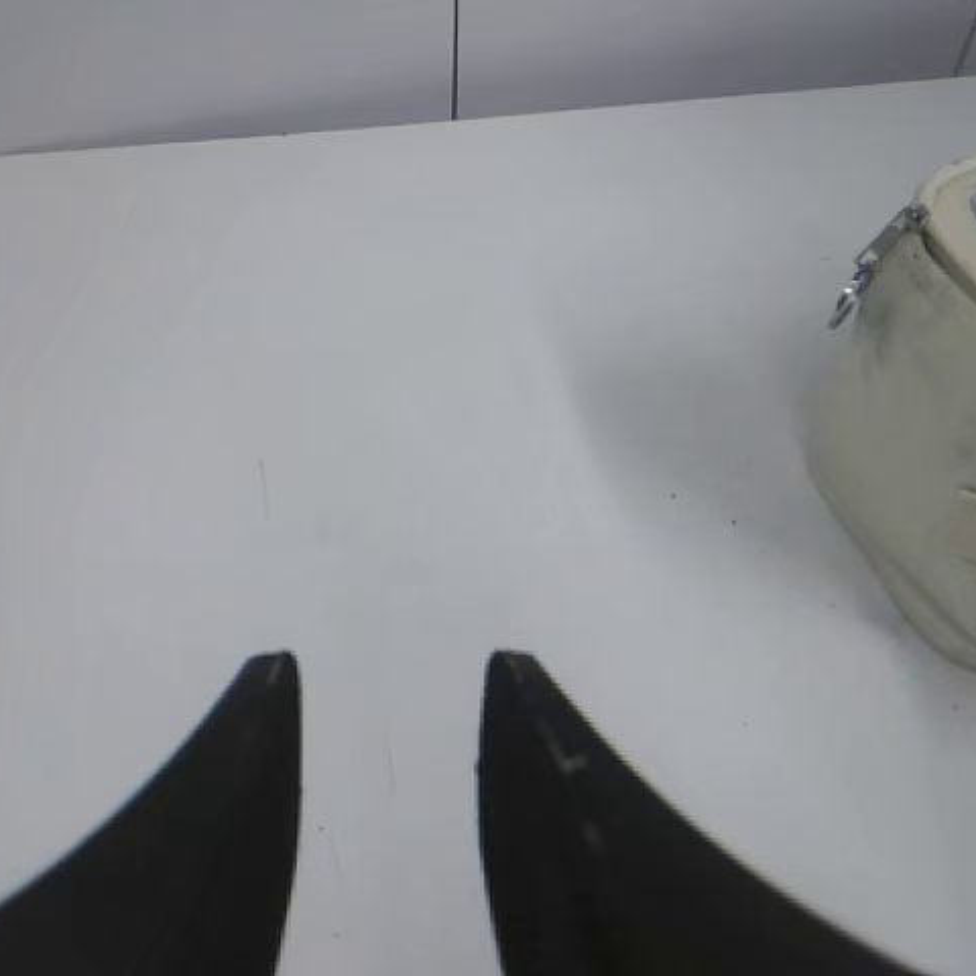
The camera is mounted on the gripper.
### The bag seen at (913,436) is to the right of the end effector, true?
yes

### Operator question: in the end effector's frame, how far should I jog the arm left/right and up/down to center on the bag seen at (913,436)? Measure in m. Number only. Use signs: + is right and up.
(0.199, -0.055)

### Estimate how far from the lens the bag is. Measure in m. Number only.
0.373

